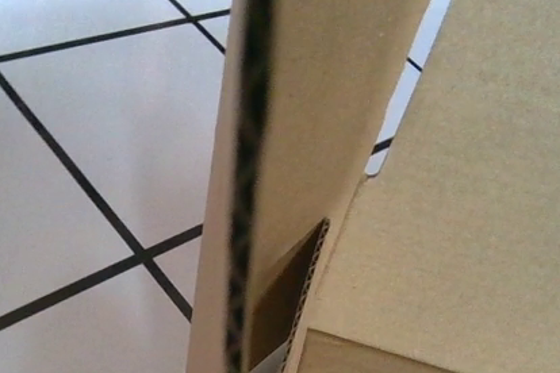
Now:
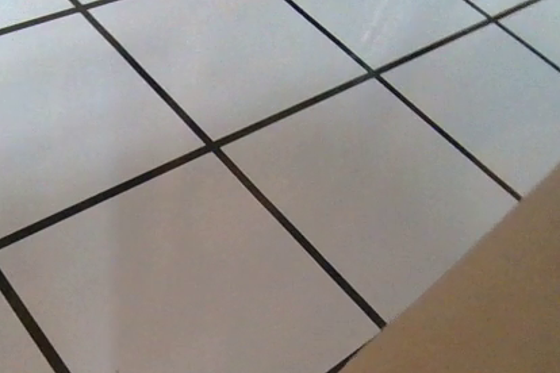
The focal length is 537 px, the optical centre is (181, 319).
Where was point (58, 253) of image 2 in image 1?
[56, 72]
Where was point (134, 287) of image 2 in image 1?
[124, 104]
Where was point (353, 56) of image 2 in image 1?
out of view
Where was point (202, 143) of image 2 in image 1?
[182, 16]
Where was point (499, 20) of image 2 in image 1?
out of view
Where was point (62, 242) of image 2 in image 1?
[60, 65]
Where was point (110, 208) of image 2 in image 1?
[102, 48]
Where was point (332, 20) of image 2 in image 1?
out of view
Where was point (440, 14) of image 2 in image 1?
out of view
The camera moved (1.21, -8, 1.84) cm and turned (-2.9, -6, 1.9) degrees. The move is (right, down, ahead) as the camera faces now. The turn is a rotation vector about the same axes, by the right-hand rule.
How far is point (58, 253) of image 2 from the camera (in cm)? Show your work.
Same point in image 1: (56, 72)
Lens distortion: small
Without the rotation = (56, 72) rotated by (2.9, 6, -1.9) degrees = (103, 47)
Disparity in y = 47 - 253 = -206 px
Pixels from centre = 47 - 319 = -272 px
Depth = (focal length * move down - pixels from centre * move ahead) / disparity = (537 * (-8) - (-272) * 1.84) / (-206) = (-4296 - (-500.48)) / (-206) = -3795.52 / (-206) = 18.4 cm
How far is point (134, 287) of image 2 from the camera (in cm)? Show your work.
Same point in image 1: (124, 104)
Lens distortion: small
Without the rotation = (124, 104) rotated by (2.9, 6, -1.9) degrees = (172, 74)
Disparity in y = 74 - 287 = -213 px
Pixels from centre = 74 - 319 = -245 px
Depth = (focal length * move down - pixels from centre * move ahead) / disparity = (537 * (-8) - (-245) * 1.84) / (-213) = (-4296 - (-450.8)) / (-213) = -3845.2 / (-213) = 18.1 cm
